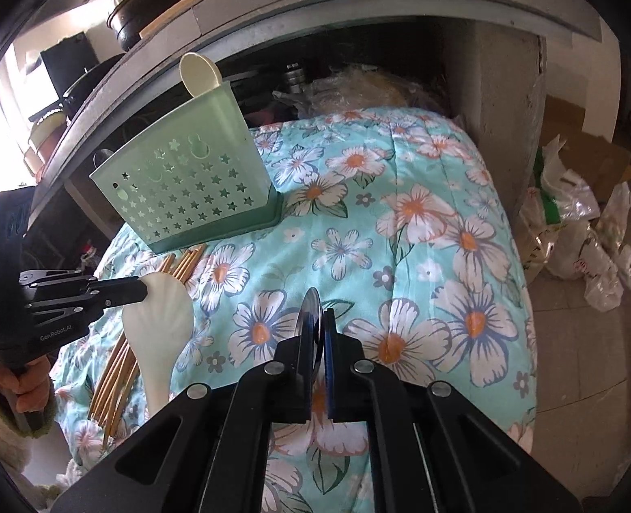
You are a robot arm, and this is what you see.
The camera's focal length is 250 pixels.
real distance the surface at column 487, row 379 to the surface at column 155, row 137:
30.0 centimetres.
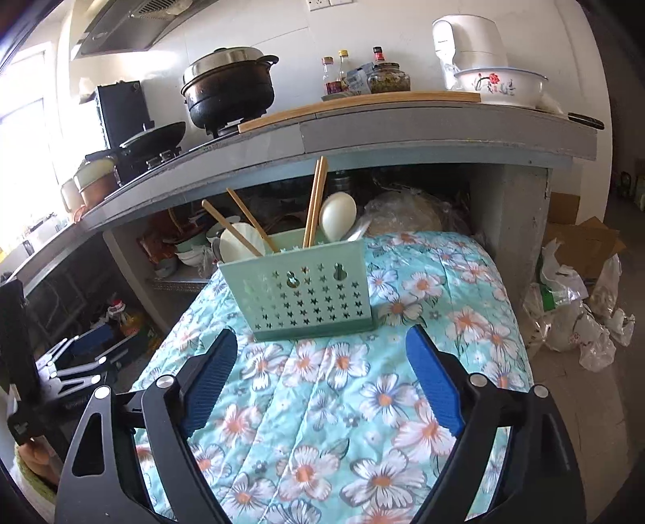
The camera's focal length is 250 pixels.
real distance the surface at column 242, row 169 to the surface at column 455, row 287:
43.7 centimetres.
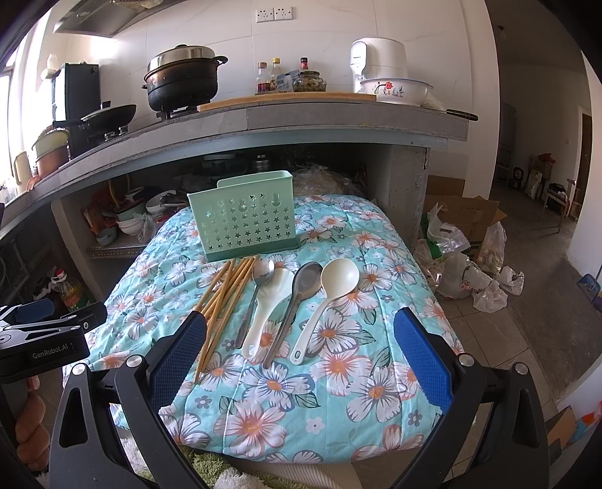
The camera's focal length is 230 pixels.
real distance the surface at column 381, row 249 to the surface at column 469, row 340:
74.9 centimetres.
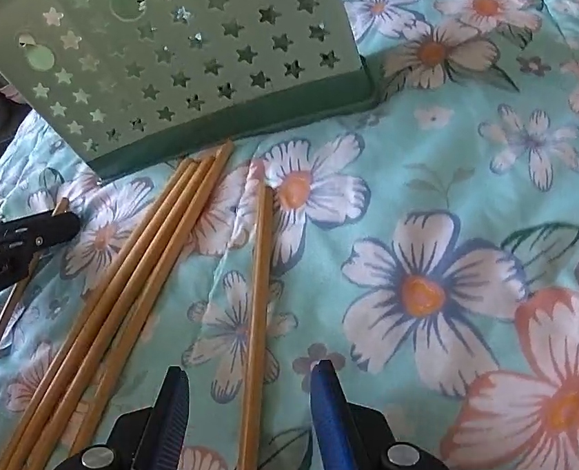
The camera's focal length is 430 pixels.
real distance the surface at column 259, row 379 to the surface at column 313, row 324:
2.8 centimetres.
